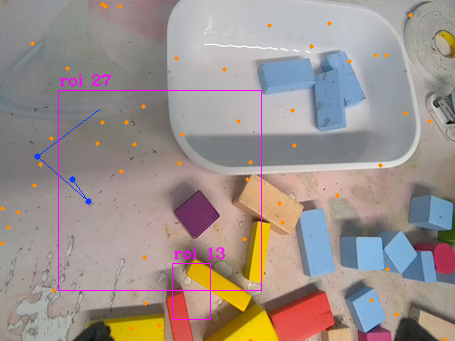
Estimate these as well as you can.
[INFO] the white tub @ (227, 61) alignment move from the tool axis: left by 2.7 cm / up by 3.2 cm
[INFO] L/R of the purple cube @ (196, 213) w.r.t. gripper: left
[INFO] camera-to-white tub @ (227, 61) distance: 32.5 cm
